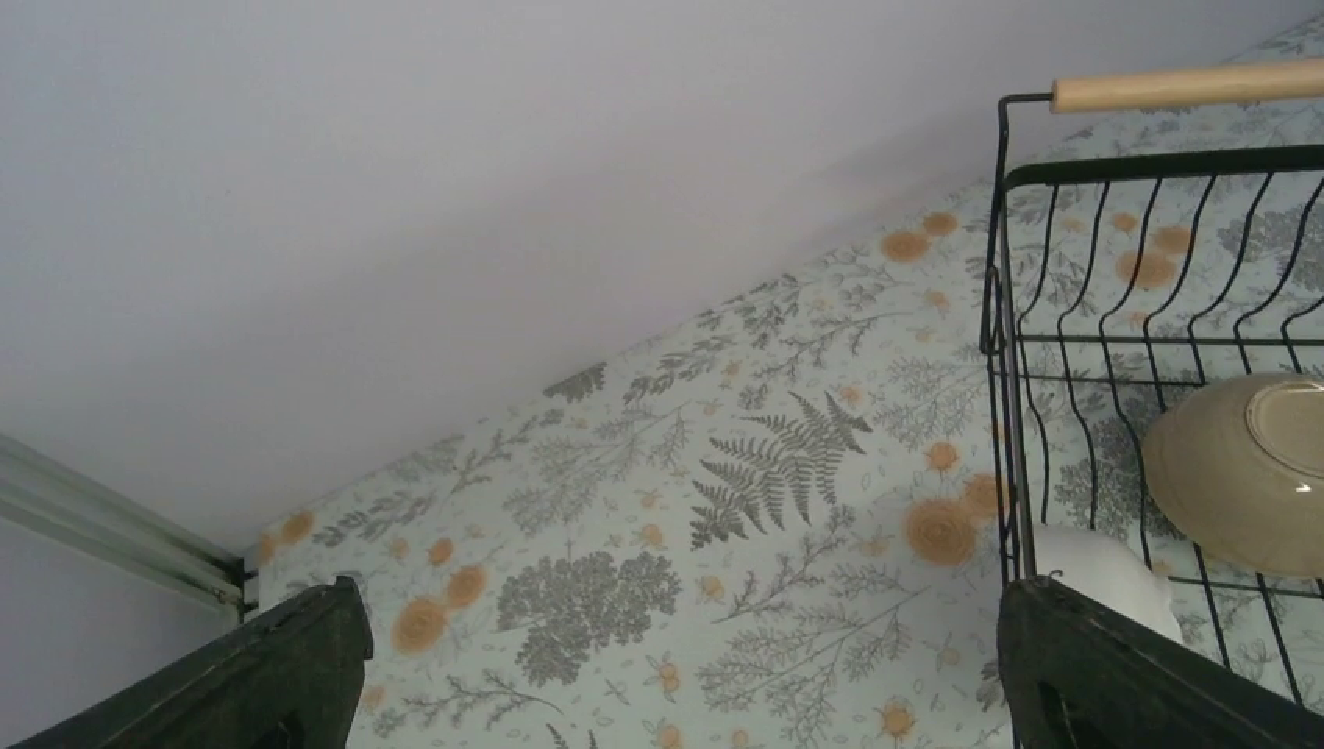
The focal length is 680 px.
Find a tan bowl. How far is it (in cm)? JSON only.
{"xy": [1234, 445], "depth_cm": 35.1}
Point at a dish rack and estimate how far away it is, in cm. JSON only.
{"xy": [1156, 280], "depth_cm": 51.3}
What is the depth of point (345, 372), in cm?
49.0
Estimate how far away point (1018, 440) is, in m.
0.305
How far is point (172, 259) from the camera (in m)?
0.384
